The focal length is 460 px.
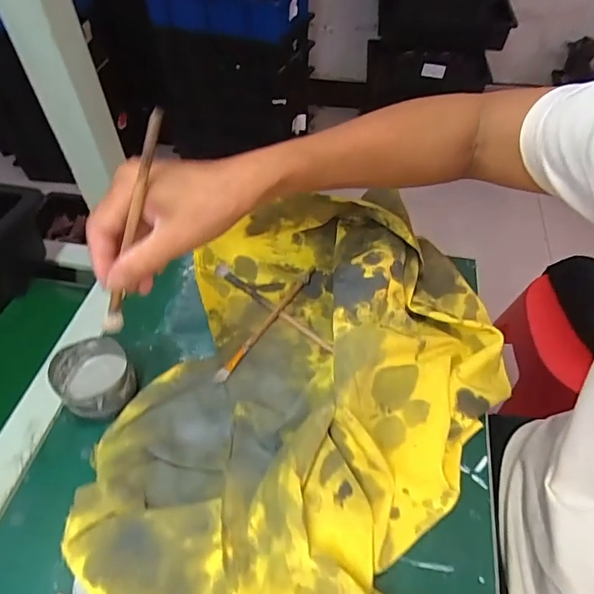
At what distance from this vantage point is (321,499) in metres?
0.348

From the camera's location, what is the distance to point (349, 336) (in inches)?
15.72

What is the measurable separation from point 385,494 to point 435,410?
87 mm

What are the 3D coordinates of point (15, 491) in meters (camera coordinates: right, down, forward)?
(-0.239, 0.165, 0.393)

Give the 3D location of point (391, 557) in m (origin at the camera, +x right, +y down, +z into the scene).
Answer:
(0.073, 0.199, 0.354)

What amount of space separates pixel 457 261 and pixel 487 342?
131 millimetres

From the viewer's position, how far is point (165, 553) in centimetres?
35.4

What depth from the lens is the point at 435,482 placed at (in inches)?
14.88

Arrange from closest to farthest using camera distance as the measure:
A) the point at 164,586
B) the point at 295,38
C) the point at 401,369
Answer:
the point at 164,586, the point at 401,369, the point at 295,38

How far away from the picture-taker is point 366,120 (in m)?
0.356

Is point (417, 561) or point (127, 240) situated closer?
point (127, 240)

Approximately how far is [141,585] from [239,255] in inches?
13.73

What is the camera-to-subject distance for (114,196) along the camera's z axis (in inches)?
11.56

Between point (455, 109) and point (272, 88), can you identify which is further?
point (272, 88)

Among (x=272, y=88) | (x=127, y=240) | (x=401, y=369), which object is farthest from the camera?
(x=272, y=88)

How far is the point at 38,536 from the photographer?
37.0 centimetres

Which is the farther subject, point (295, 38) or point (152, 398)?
point (295, 38)

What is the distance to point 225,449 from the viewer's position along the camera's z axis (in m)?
0.403

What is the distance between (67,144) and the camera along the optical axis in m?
0.452

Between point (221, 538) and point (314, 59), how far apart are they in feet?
6.778

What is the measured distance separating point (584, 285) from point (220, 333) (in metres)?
0.692

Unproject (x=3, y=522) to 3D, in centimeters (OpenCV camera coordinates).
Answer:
(-23.9, 18.3, 37.7)

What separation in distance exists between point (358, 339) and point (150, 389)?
0.657ft
